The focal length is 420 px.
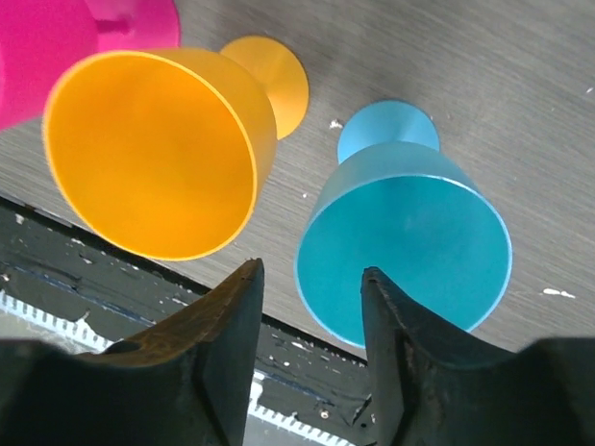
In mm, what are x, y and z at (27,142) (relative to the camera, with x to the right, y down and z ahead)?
(-226, -67, 357)

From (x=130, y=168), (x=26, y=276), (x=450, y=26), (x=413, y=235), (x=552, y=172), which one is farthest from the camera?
(x=26, y=276)

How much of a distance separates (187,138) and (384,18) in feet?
0.499

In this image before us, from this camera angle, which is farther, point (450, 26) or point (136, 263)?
point (136, 263)

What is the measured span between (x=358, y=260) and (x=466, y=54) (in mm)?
164

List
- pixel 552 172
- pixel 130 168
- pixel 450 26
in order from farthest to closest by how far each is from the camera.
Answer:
pixel 552 172
pixel 450 26
pixel 130 168

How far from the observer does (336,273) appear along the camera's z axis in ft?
0.658

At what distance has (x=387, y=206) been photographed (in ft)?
0.778

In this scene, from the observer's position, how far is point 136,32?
0.295m

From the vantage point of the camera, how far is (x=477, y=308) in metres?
0.167

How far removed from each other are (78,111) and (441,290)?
0.567 feet

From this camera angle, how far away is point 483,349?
0.228 feet

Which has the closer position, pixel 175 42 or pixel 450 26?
pixel 450 26

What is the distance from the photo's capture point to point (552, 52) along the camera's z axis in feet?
0.856

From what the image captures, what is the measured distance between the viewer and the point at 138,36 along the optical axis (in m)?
0.296

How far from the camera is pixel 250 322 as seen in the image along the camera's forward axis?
0.393ft

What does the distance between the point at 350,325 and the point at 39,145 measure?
0.314m

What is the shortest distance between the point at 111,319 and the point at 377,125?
0.325 meters

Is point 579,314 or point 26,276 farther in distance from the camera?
point 26,276

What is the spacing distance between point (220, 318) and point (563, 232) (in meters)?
0.317

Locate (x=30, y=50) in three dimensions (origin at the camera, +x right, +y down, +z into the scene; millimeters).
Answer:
(-103, -66, 164)

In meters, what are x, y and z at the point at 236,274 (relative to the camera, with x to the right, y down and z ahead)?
(-0.018, 0.015, 0.125)

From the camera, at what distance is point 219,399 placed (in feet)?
0.275
